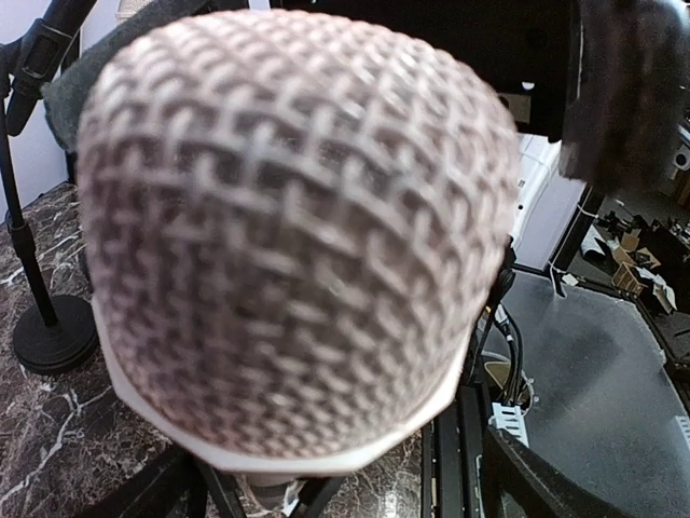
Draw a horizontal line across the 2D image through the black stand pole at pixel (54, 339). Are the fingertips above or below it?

Below.

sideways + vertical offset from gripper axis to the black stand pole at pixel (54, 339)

Left: 11.8 inches / down: 4.4 inches.

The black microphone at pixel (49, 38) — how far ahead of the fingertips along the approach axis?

Around 6.2 inches.

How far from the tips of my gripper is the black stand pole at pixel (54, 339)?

Around 14.5 inches.

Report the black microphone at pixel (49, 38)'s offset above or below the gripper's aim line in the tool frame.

Up: 6.3 inches.

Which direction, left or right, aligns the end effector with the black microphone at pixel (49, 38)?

Left.

